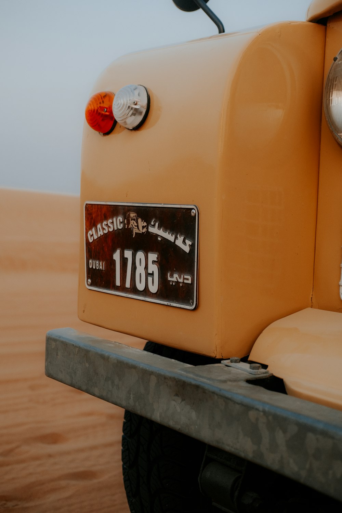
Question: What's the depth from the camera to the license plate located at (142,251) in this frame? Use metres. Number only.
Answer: 1.3

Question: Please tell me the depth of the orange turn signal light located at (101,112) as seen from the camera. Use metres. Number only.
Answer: 1.3

